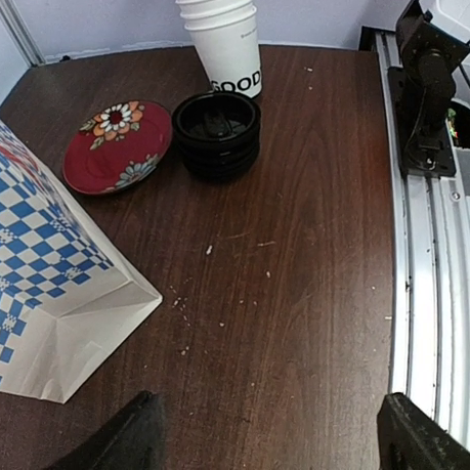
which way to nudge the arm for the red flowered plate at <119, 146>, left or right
left
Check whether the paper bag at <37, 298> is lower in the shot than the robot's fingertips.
no
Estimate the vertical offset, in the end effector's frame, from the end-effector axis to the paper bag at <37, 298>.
4cm down
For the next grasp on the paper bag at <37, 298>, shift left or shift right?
left
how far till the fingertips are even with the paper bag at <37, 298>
11cm
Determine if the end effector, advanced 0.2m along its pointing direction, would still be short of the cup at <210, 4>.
yes
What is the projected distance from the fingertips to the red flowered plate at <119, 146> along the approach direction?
35cm
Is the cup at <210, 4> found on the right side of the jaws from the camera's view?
no
